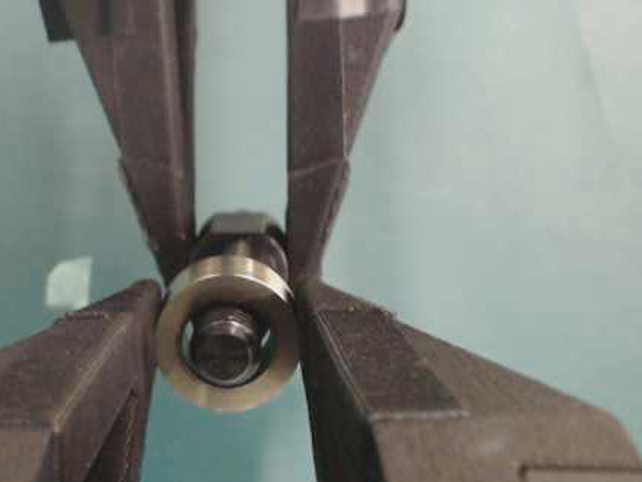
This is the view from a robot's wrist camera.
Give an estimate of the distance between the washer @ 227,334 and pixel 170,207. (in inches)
approx 1.4 inches
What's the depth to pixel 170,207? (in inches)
Close to 7.2 inches.
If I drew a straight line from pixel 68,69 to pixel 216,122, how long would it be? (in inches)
roughly 2.0 inches
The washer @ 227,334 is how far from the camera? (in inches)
6.2 inches.
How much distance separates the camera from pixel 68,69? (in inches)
Close to 12.1 inches.
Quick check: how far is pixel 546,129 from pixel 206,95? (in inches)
approx 4.6 inches
